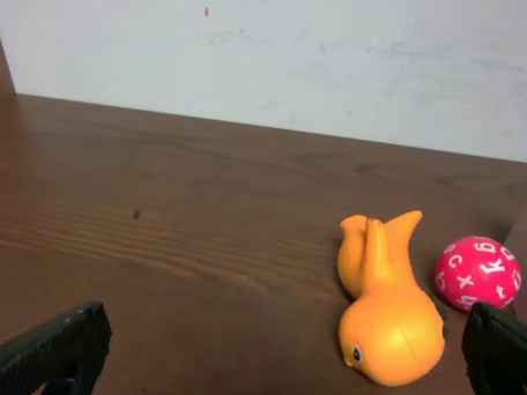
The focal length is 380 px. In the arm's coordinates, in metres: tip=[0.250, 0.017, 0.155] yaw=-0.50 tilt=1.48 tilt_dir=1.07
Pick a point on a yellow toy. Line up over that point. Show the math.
Yellow toy: pixel (391, 326)
Where the gripper would land: below the picture
Offset right in the picture ≈ 0.082 m
Offset up in the picture ≈ 0.095 m
Picture right, in the arm's axes = (cos(yaw), sin(yaw)) = (cos(-0.50), sin(-0.50)) = (0.878, -0.479)
Picture up, in the arm's axes = (-sin(yaw), cos(yaw)) = (0.479, 0.878)
Move = offset right × picture right + offset up × picture up = 0.082 × (0.878, -0.479) + 0.095 × (0.479, 0.878) = (0.118, 0.044) m
New position = tip + move = (0.250, 0.017) + (0.118, 0.044) = (0.368, 0.061) m
Distance to move = √(0.118² + 0.044²) = 0.126 m
Lined up already (within 0.02 m)? 0.126 ≥ 0.02, so no
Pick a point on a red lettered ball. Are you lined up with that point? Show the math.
Red lettered ball: pixel (479, 271)
Where the gripper would land: below the picture
Offset right in the picture ≈ 0.173 m
Offset up in the picture ≈ 0.161 m
Picture right, in the arm's axes = (cos(yaw), sin(yaw)) = (cos(-0.50), sin(-0.50)) = (0.878, -0.479)
Picture up, in the arm's axes = (-sin(yaw), cos(yaw)) = (0.479, 0.878)
Move = offset right × picture right + offset up × picture up = 0.173 × (0.878, -0.479) + 0.161 × (0.479, 0.878) = (0.229, 0.058) m
New position = tip + move = (0.250, 0.017) + (0.229, 0.058) = (0.479, 0.075) m
Distance to move = √(0.229² + 0.058²) = 0.236 m
Lined up (within 0.02 m)? 0.236 ≥ 0.02, so no
